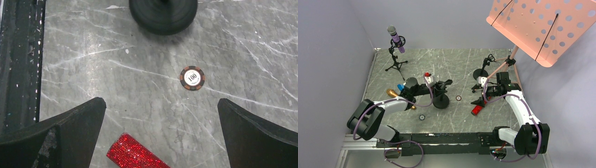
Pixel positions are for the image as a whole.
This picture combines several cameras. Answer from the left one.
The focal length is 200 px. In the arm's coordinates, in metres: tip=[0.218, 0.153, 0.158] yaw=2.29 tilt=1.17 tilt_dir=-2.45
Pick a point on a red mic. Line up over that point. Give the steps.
Red mic: pixel (146, 167)
Spot straight below the gripper: (157, 121)
Gap right in the picture: about -0.013 m
Gap up in the picture: about -0.059 m
Picture right, in the arm's axes = (cos(yaw), sin(yaw)) = (cos(2.29), sin(2.29)) = (-0.659, 0.752)
Picture up, in the arm's axes = (-sin(yaw), cos(yaw)) = (-0.752, -0.659)
Move = gap right * picture right + gap up * picture up = -0.013 * (-0.659, 0.752) + (-0.059) * (-0.752, -0.659) = (0.053, 0.029) m
New position = tip + move = (0.218, 0.153) + (0.053, 0.029) = (0.271, 0.182) m
Distance to move = sqrt(0.053^2 + 0.029^2) = 0.060 m
Lined up already (within 0.02 m)? 0.060 >= 0.02, so no
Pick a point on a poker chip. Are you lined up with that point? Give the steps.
Poker chip: pixel (192, 78)
Spot straight below the gripper: (157, 121)
Gap right in the picture: about 0.056 m
Gap up in the picture: about 0.067 m
Picture right, in the arm's axes = (cos(yaw), sin(yaw)) = (cos(2.29), sin(2.29)) = (-0.659, 0.752)
Picture up, in the arm's axes = (-sin(yaw), cos(yaw)) = (-0.752, -0.659)
Move = gap right * picture right + gap up * picture up = 0.056 * (-0.659, 0.752) + 0.067 * (-0.752, -0.659) = (-0.087, -0.002) m
New position = tip + move = (0.218, 0.153) + (-0.087, -0.002) = (0.131, 0.151) m
Distance to move = sqrt((-0.087)^2 + (-0.002)^2) = 0.087 m
Lined up (within 0.02 m)? 0.087 >= 0.02, so no
